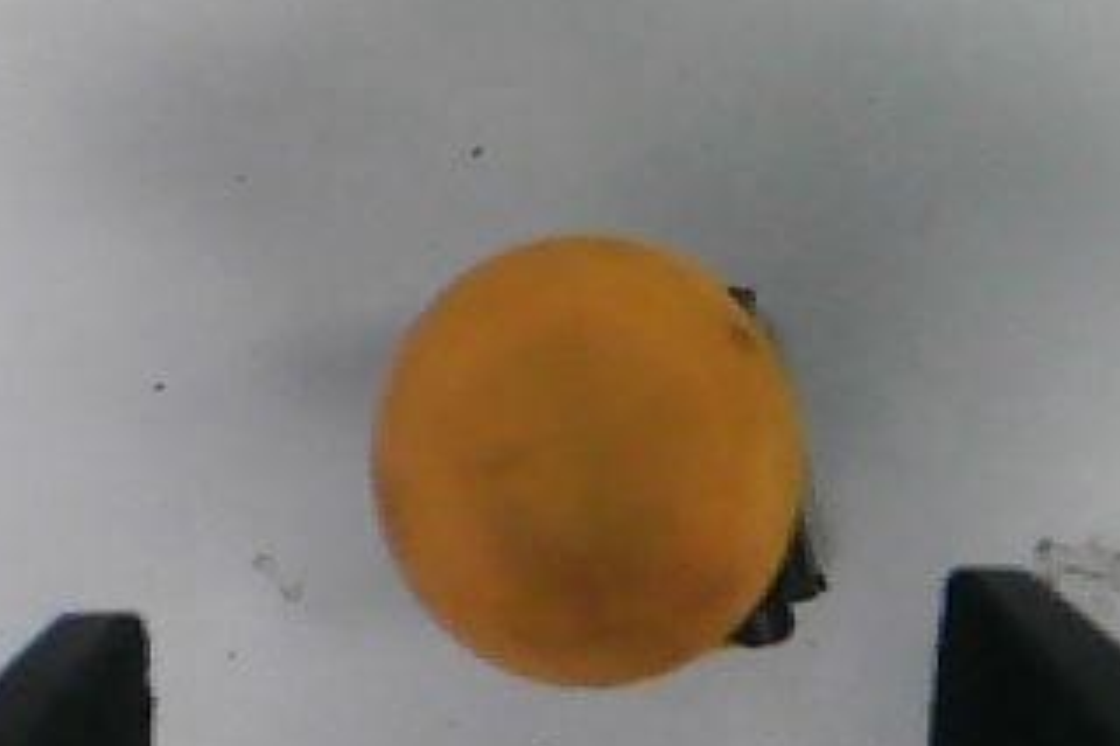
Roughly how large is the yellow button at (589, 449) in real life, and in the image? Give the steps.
True size ≈ 3.9 cm
Edge pixels: (589, 236), (589, 684)
Size in pixels = 684 − 236 = 448 px
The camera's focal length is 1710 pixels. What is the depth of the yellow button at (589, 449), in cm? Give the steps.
Depth = focal length × true size ÷ size in pixels = 1710 × 3.9 ÷ 448 = 14.9 cm
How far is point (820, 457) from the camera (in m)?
0.223
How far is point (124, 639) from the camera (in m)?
0.103
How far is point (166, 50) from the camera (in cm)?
24.6
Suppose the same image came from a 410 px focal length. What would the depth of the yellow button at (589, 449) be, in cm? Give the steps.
Depth = focal length × true size ÷ size in pixels = 410 × 3.9 ÷ 448 = 3.6 cm
